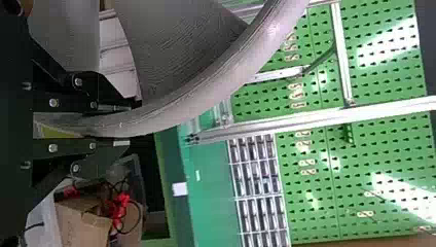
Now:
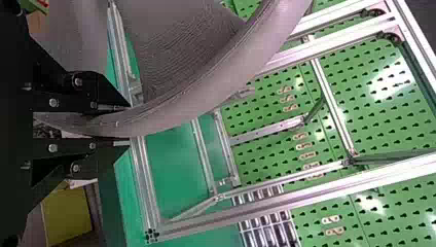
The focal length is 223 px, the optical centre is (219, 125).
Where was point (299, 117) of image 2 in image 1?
[299, 68]
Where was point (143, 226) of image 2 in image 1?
[185, 131]
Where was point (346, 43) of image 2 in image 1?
out of view
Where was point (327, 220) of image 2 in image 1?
[304, 163]
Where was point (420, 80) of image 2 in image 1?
out of view
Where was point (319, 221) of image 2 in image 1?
[297, 163]
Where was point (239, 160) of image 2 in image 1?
[234, 101]
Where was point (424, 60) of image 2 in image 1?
out of view
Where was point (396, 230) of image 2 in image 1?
[357, 175]
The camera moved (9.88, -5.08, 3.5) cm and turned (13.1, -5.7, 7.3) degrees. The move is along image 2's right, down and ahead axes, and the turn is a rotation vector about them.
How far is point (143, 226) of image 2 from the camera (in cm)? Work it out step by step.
Match in image 1: (185, 131)
Lens distortion: small
Corrected for the turn = (185, 131) rotated by (-13.1, 5.7, -7.3) degrees = (211, 186)
Shift in x = 211 - 143 = 68 px
Pixels from centre = 211 - 219 = -8 px
Depth = (focal length * move right - pixels from centre * move ahead) / shift = (223 * 9.88 - (-8) * 3.5) / 68 = (2203.24 - (-28)) / 68 = 2231.24 / 68 = 32.8 cm
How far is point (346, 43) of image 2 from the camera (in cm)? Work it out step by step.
Match in image 1: out of view, so can't triangulate
Depth by eye: about 31.0 cm
